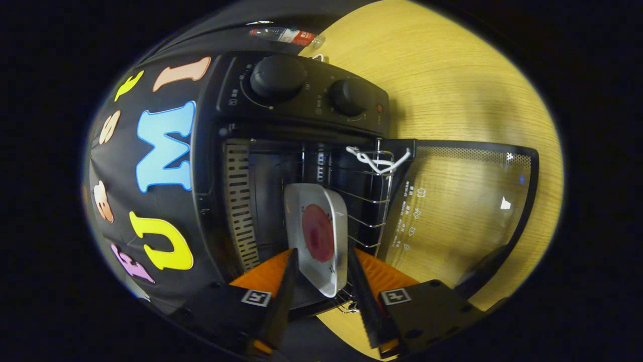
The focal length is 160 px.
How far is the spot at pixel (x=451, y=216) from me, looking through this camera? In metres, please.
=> 0.124
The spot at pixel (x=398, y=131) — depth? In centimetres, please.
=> 16.6
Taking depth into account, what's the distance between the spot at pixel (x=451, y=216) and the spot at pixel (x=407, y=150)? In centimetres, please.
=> 8.7
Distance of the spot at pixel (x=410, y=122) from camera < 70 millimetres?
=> no
